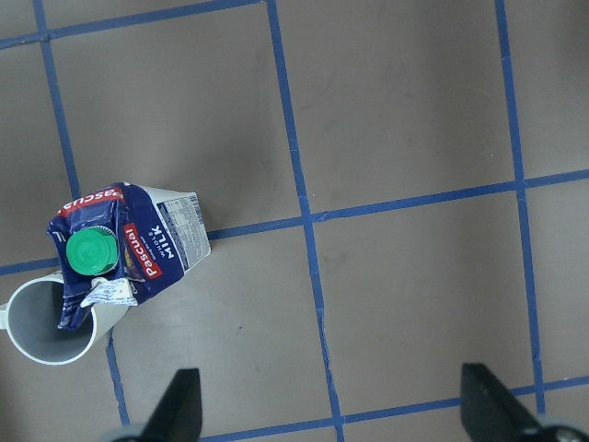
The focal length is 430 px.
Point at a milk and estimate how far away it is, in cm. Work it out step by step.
Location: (130, 243)
Endpoints: (100, 189), (143, 302)
Span in pixels = sqrt((143 - 100)^2 + (302 - 189)^2) = 121 px
Real span: about 8.8 cm
Depth = focal length * real span / span in pixels = 430 * 8.8 / 121 = 31.3 cm
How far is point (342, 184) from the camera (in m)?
0.468
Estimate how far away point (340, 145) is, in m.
0.464
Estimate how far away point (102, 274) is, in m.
0.291
